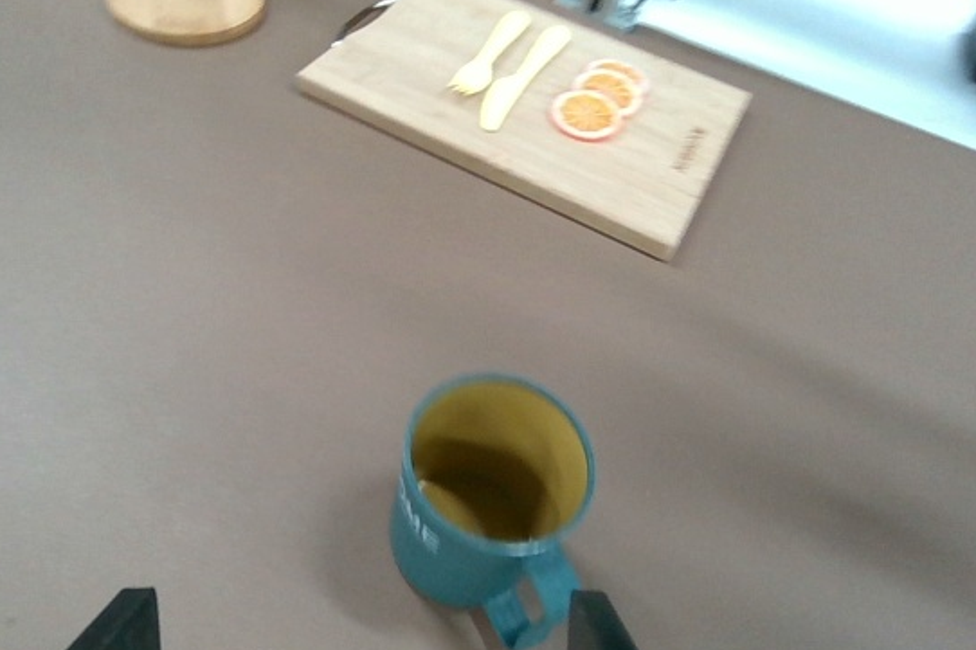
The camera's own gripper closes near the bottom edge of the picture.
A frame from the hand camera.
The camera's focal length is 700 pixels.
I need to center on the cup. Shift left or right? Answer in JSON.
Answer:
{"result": "right"}
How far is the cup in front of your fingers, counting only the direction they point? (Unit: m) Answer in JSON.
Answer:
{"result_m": 0.218}
